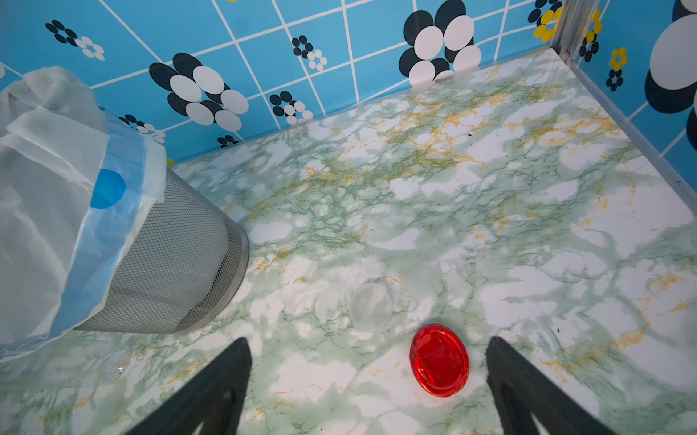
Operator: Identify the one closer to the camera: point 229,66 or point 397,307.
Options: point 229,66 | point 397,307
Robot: point 397,307
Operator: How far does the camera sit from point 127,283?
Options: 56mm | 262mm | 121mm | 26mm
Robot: 262mm
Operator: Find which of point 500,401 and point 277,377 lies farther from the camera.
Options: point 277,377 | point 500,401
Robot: point 277,377
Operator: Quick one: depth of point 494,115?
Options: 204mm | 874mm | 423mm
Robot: 423mm
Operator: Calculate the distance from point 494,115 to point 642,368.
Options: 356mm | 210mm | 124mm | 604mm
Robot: 356mm
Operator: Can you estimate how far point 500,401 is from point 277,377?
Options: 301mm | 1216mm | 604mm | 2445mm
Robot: 301mm
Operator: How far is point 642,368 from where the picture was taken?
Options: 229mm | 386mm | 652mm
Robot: 229mm
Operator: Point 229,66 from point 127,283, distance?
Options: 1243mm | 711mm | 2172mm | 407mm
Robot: 407mm
